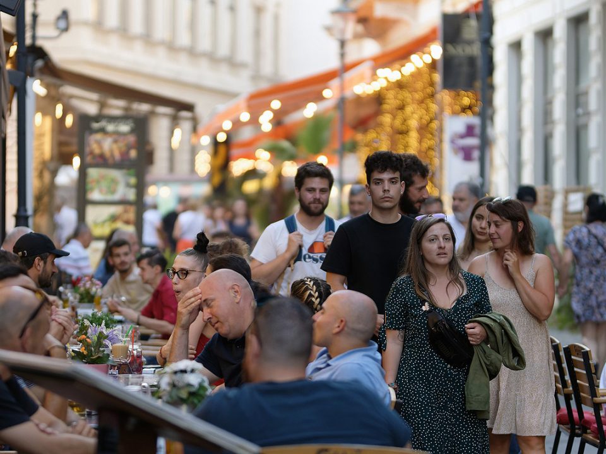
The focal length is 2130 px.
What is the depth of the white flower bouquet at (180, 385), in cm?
759.4
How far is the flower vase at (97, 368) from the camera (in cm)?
1099.4
